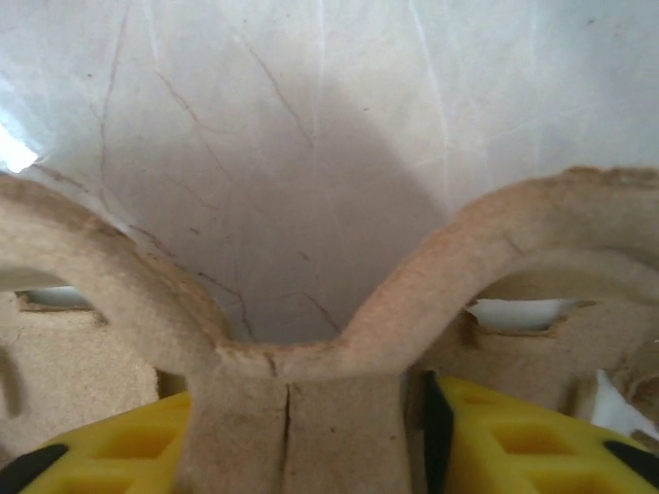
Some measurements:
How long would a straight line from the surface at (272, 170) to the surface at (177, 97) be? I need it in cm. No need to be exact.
2

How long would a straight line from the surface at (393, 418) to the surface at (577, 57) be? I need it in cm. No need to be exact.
7

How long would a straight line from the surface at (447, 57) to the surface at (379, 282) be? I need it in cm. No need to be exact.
5

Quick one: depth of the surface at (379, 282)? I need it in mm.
89

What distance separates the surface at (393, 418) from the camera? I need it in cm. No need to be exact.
6

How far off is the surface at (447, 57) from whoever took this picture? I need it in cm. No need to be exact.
8

